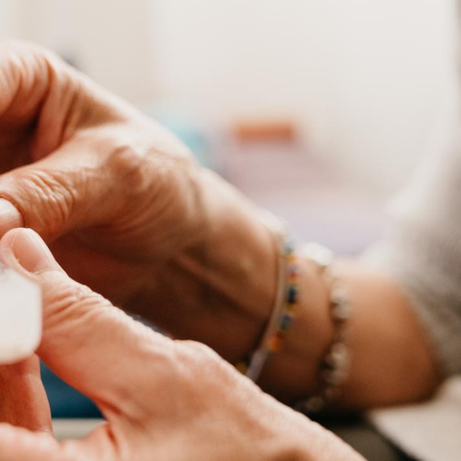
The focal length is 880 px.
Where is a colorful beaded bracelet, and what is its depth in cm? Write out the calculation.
Pixel: (277, 311)
Edge pixels: (256, 379), (292, 242)
Apparent size = sqrt((292 - 256)**2 + (379 - 242)**2) = 142 px
Actual size ~ 4.7 cm
Distance = focal length * actual size / apparent size = 880 * 4.7 / 142 = 29.1 cm
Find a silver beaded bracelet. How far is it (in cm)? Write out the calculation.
Pixel: (338, 342)
Edge pixels: (323, 408), (331, 252)
Apparent size = sqrt((331 - 323)**2 + (408 - 252)**2) = 156 px
Actual size ~ 5.4 cm
Distance = focal length * actual size / apparent size = 880 * 5.4 / 156 = 30.5 cm
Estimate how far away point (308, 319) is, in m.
0.299
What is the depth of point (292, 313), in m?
0.293
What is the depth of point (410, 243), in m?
0.333
